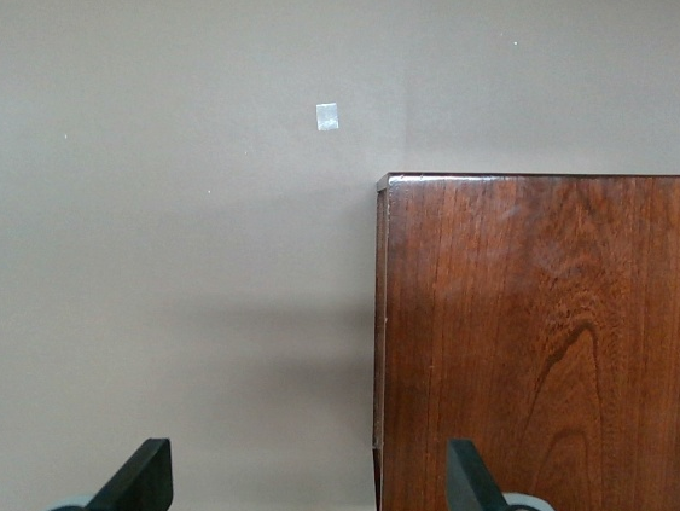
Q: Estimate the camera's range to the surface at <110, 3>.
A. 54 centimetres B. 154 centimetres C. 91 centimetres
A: A
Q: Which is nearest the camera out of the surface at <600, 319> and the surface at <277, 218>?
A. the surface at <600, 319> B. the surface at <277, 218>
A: A
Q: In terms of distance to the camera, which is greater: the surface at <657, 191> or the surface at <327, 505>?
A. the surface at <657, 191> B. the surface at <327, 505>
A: B
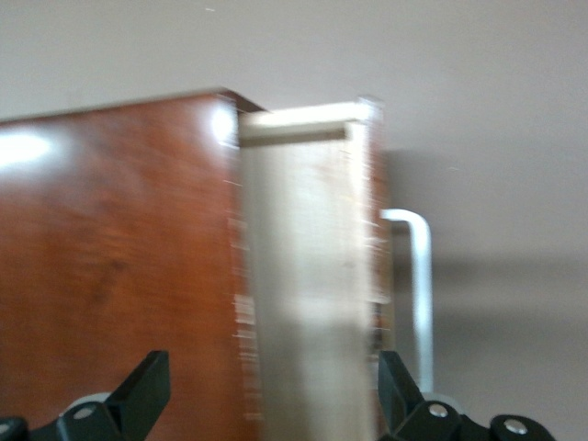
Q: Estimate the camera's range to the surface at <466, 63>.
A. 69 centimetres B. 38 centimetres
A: B
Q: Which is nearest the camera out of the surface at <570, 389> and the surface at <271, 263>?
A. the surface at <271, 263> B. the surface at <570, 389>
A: A
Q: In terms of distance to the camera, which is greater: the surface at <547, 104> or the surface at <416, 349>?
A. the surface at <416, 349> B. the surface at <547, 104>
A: A
